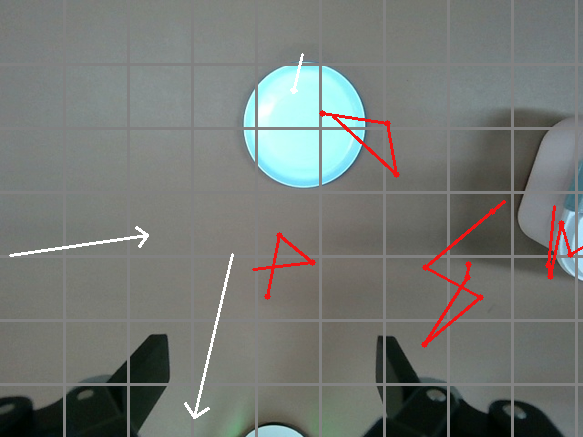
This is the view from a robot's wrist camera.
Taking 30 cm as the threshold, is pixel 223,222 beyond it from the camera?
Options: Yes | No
Yes

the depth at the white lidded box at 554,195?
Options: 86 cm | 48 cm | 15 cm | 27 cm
48 cm

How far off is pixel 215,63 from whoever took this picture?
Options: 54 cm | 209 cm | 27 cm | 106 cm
54 cm

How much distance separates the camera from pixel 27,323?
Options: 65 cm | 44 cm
65 cm

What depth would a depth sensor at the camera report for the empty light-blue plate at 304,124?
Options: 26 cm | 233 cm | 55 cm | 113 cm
55 cm

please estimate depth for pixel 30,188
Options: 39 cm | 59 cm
59 cm

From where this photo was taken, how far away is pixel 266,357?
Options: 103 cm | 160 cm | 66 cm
66 cm

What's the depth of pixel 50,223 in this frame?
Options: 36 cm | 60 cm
60 cm

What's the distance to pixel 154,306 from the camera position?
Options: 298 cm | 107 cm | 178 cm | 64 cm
64 cm

